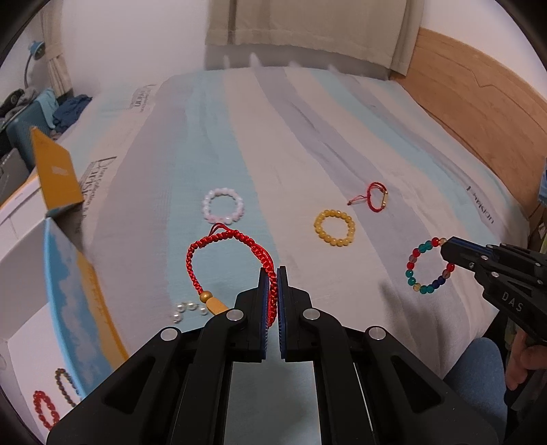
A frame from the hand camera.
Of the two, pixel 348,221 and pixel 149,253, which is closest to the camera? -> Pixel 149,253
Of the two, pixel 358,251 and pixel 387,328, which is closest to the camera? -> Pixel 387,328
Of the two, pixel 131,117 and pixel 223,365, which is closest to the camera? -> Pixel 223,365
